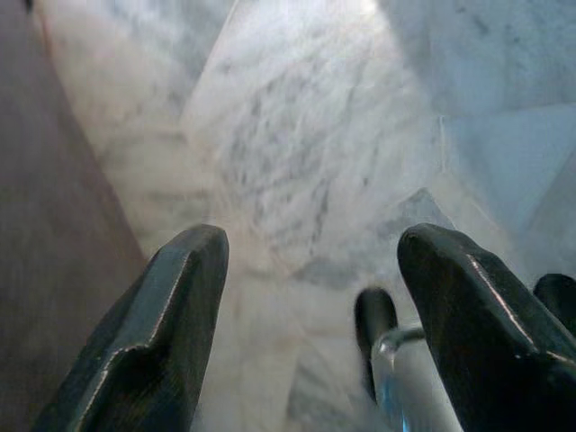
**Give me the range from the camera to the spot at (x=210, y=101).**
70.2 cm.

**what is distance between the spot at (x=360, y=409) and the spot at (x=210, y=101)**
About 62.0 cm.

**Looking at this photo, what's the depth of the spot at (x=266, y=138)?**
That's 68.1 cm.

